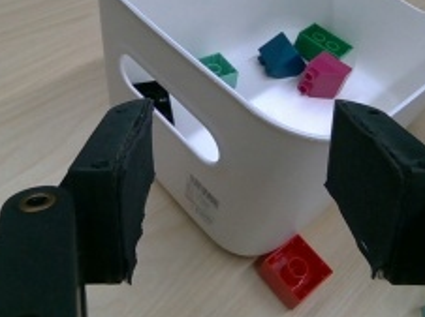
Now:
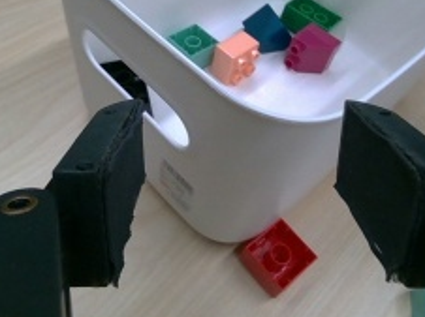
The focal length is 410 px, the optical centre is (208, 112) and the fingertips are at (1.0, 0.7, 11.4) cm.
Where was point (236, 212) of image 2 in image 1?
[256, 227]
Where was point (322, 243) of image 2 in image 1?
[337, 258]
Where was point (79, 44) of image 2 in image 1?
[115, 66]
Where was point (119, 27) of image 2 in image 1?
[155, 49]
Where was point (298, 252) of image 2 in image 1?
[314, 266]
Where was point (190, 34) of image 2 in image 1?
[212, 62]
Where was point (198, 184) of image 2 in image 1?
[223, 199]
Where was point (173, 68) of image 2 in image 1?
[204, 85]
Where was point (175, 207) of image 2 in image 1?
[198, 220]
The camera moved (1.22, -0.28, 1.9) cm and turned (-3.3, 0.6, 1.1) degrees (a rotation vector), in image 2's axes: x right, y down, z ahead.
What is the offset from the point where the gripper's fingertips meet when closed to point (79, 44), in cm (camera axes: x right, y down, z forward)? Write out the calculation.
In image 1: (115, 66)
Lens distortion: small
Without the rotation = (115, 66) rotated by (3.3, -0.6, -1.1) degrees = (109, 44)
Disparity in x = 109 − 79 = 30 px
Pixels from centre = 109 − 208 = -99 px
Depth = (focal length × move right − pixels from centre × move ahead) ÷ disparity = (410 × 1.22 − (-99) × 1.9) ÷ 30 = (500.2 − (-188.1)) ÷ 30 = 688.3 ÷ 30 = 22.9 cm
Right of the camera = (x − centre x) × depth ÷ focal length = (79 − 208) × 22.9 ÷ 410 = -7.2 cm
Down from the camera = (y − centre y) × depth ÷ focal length = (44 − 112) × 22.9 ÷ 410 = -3.8 cm
From the fingertips = (right, down, depth) − fingertips = (-7.2, -3.8, 22.9) − (1.0, 0.7, 11.4) = (-8.2, -4.5, 11.5) cm
Between the fingers? no
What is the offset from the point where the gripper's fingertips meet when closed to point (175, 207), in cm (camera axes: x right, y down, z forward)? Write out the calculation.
In image 1: (198, 220)
Lens distortion: small
Without the rotation = (198, 220) rotated by (3.3, -0.6, -1.1) degrees = (196, 195)
Disparity in x = 196 − 175 = 21 px
Pixels from centre = 196 − 208 = -12 px
Depth = (focal length × move right − pixels from centre × move ahead) ÷ disparity = (410 × 1.22 − (-12) × 1.9) ÷ 21 = (500.2 − (-22.8)) ÷ 21 = 523 ÷ 21 = 24.9 cm
Right of the camera = (x − centre x) × depth ÷ focal length = (175 − 208) × 24.9 ÷ 410 = -2.0 cm
Down from the camera = (y − centre y) × depth ÷ focal length = (207 − 112) × 24.9 ÷ 410 = 5.8 cm
From the fingertips = (right, down, depth) − fingertips = (-2.0, 5.8, 24.9) − (1.0, 0.7, 11.4) = (-3.0, 5.1, 13.5) cm
Between the fingers? no
